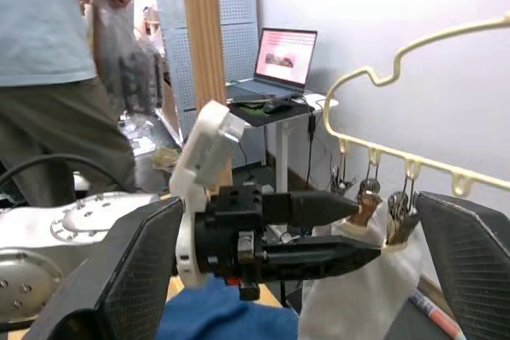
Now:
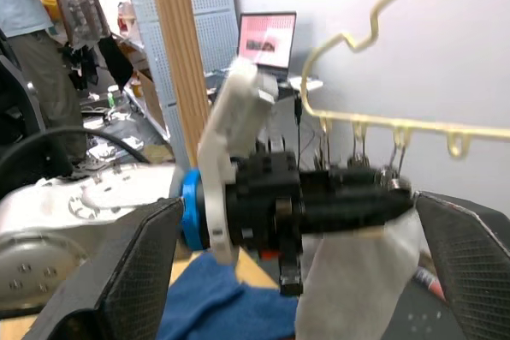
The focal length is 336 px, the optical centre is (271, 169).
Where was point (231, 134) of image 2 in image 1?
moved
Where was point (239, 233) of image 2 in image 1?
moved
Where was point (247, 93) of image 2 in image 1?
moved
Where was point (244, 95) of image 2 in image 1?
moved
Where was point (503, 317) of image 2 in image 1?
on the gripper
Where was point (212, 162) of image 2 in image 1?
moved
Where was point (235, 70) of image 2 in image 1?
moved
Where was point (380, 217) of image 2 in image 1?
moved
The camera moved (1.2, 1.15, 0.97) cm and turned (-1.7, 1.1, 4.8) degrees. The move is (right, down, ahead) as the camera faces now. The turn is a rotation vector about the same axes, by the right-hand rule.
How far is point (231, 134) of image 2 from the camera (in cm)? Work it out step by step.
Match in image 1: it moved, so can't triangulate
Estimated depth ≈ 17.9 cm
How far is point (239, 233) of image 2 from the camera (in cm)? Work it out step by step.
Match in image 1: it moved, so can't triangulate
Estimated depth ≈ 17.9 cm
